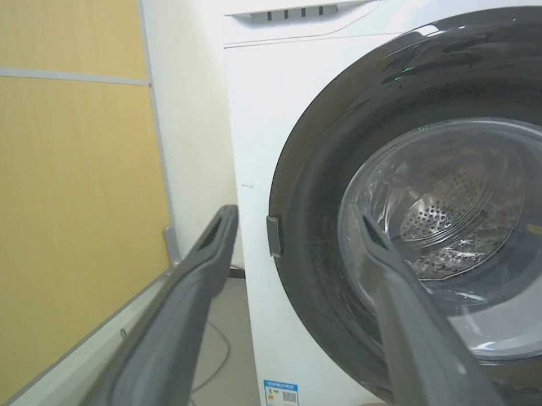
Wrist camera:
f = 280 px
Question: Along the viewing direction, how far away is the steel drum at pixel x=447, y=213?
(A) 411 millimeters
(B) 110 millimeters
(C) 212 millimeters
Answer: A

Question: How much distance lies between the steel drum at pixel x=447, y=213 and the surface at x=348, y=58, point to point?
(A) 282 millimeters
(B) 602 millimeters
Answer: A

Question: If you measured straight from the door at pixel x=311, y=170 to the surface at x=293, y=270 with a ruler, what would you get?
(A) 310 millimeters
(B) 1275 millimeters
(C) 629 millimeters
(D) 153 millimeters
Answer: D

